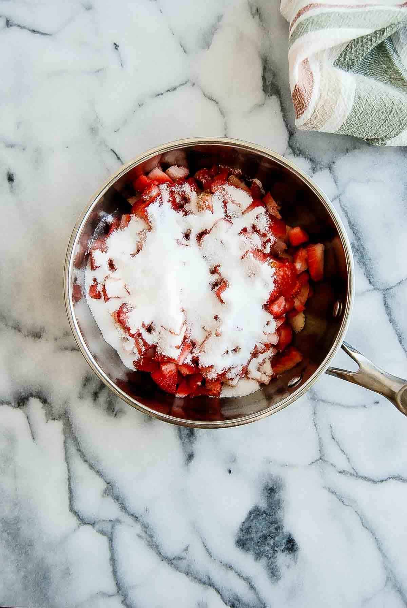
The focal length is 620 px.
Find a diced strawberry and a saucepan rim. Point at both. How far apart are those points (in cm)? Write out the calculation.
Diced strawberry: at (315, 261), depth ≈ 46.8 cm
Saucepan rim: at (188, 144), depth ≈ 44.6 cm
Difference across the image ≈ 12.6 cm
Depth difference = 46.8 - 44.6 = 2.2 cm
Straight-line distance = √(difference across the image² + depth difference²) = √(12.6² + 2.2²) = 12.8 cm
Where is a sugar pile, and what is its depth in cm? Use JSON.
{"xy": [189, 282], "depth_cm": 45.7}
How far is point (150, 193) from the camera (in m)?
0.461
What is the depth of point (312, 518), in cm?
50.7
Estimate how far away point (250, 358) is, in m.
0.465
